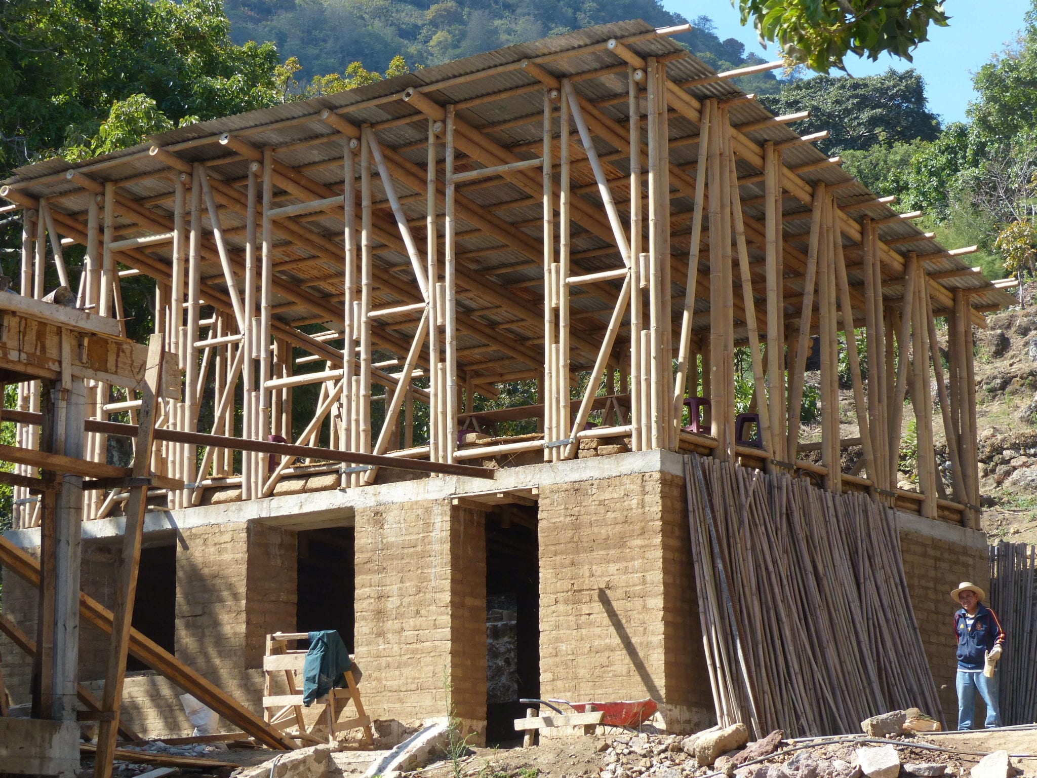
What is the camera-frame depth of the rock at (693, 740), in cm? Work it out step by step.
Edges: (718, 725), (690, 755)
Real size parallel to the image plane ≈ 40.0 cm
Apparent size = √((718 - 690)² + (755 - 725)²) = 41 px
Focal length ≈ 1480 px
Distance = focal length × real size / apparent size = 1480 × 40.0 / 41 = 1443.9 cm
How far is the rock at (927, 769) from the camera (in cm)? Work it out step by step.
Edges: (901, 770), (946, 770)
Real size parallel to the image plane ≈ 35.9 cm
Apparent size = 946 - 901 = 45 px
Distance = focal length × real size / apparent size = 1480 × 35.9 / 45 = 1180.7 cm
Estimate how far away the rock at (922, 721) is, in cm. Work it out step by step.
Edges: (904, 723), (941, 728)
Real size parallel to the image plane ≈ 35.8 cm
Apparent size = √((941 - 904)² + (728 - 723)²) = 37 px
Distance = focal length × real size / apparent size = 1480 × 35.8 / 37 = 1432.0 cm
